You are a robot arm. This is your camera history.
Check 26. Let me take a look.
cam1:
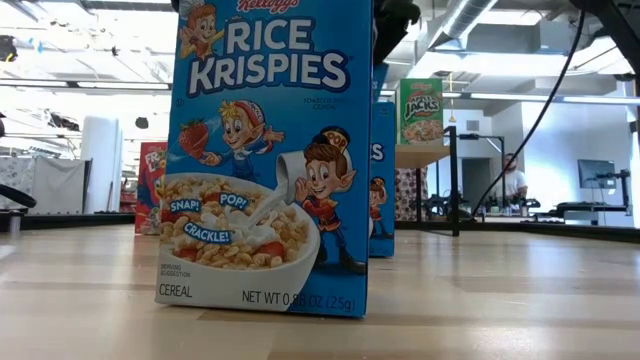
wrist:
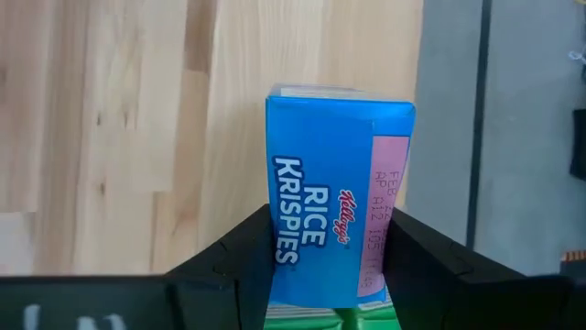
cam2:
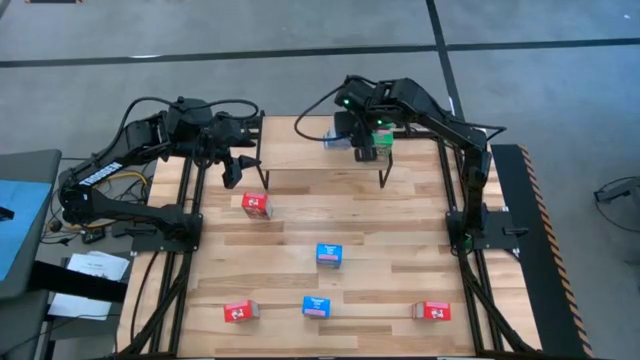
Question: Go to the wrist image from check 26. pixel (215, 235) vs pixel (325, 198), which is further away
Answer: Pixel (215, 235).

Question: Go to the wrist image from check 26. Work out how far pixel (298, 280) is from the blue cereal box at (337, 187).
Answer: 34 mm.

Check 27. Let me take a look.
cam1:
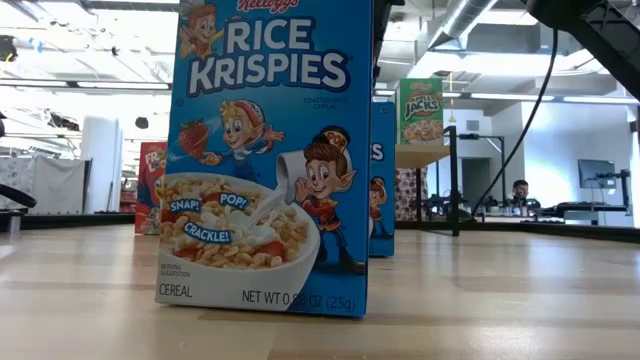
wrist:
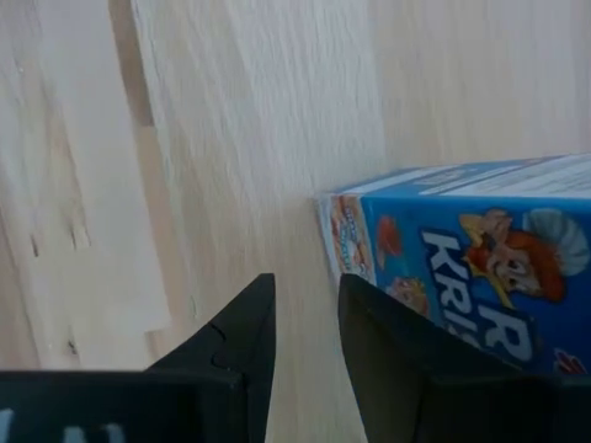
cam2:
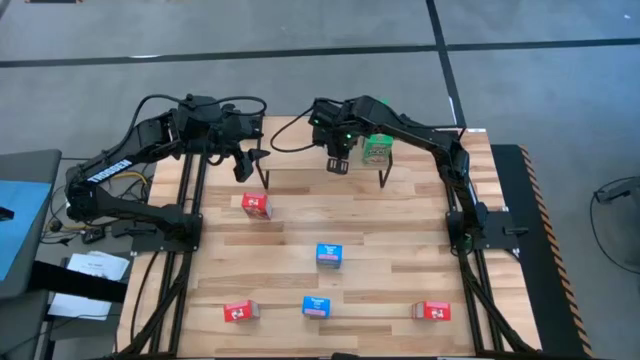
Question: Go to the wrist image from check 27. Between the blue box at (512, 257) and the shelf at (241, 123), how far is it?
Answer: 106 mm.

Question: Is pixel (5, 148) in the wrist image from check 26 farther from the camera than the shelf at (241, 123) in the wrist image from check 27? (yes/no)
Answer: Yes.

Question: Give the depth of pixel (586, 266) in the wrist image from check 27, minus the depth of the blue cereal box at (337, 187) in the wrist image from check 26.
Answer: -27 mm.

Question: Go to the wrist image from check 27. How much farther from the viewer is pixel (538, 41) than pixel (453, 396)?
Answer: 124 mm.

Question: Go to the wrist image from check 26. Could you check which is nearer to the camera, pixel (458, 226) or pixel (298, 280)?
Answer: Pixel (298, 280).

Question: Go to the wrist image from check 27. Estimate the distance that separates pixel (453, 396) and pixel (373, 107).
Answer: 129 mm.

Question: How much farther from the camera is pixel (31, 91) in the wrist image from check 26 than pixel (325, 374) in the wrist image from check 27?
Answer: 137 mm.

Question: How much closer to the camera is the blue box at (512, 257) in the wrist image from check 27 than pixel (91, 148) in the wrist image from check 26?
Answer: 253 mm.

